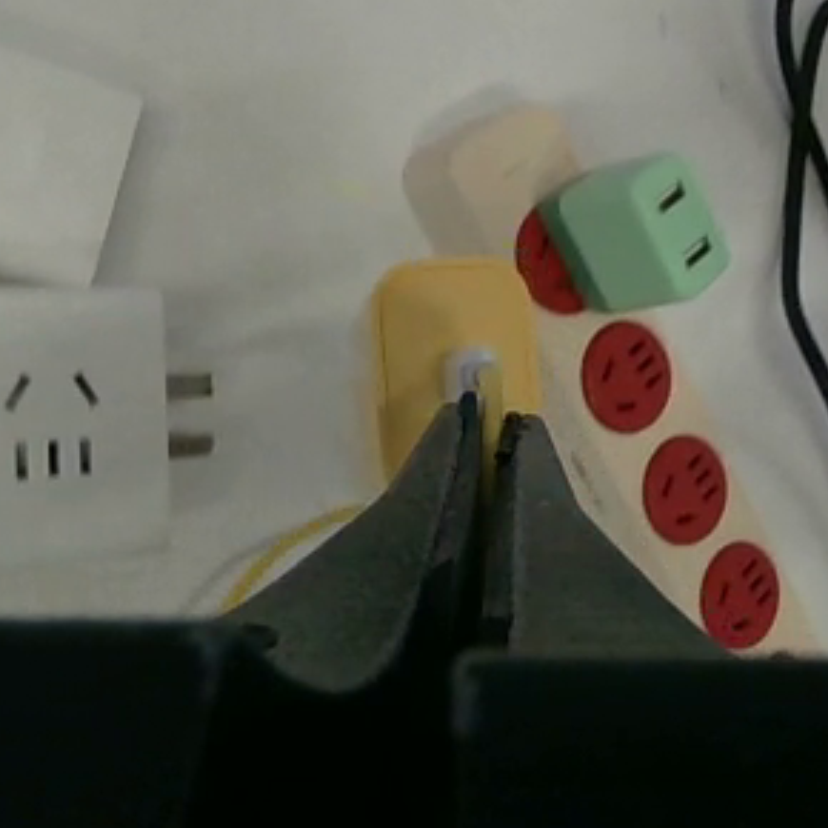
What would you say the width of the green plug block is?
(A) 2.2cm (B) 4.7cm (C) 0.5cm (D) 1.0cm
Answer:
(B) 4.7cm
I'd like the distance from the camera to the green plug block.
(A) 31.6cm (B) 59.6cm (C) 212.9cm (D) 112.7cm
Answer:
(A) 31.6cm
